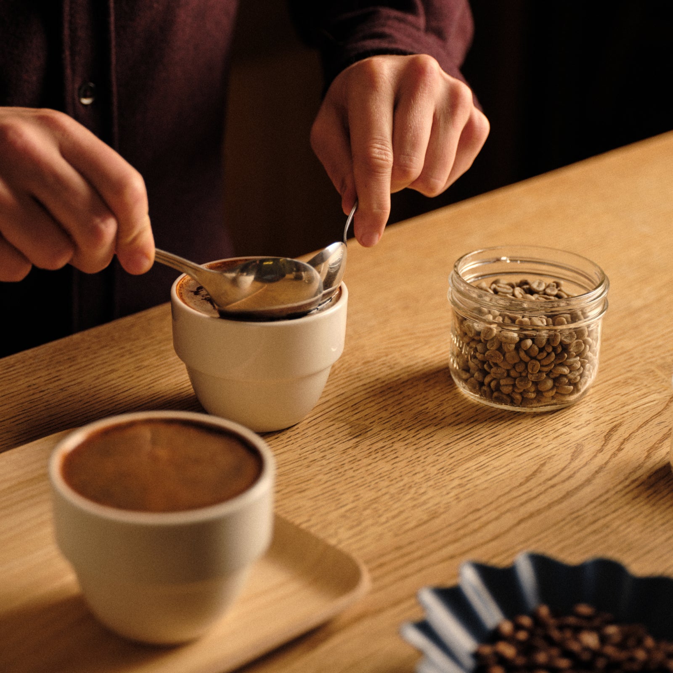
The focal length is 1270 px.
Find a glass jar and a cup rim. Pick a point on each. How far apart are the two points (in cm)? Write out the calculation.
Glass jar: pixel (526, 326), depth ≈ 67.4 cm
Cup rim: pixel (163, 515), depth ≈ 47.6 cm
Difference in the image plane ≈ 18.1 cm
Depth difference = 67.4 − 47.6 = 19.8 cm
Straight-line distance = √(difference in the image plane² + depth difference²) = √(18.1² + 19.8²) = 26.8 cm
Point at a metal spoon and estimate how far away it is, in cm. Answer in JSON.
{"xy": [254, 284], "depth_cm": 63.5}
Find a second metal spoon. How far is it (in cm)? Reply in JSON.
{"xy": [332, 261], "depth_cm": 67.5}
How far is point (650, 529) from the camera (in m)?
0.590
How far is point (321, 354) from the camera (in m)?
0.642
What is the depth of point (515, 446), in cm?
65.5
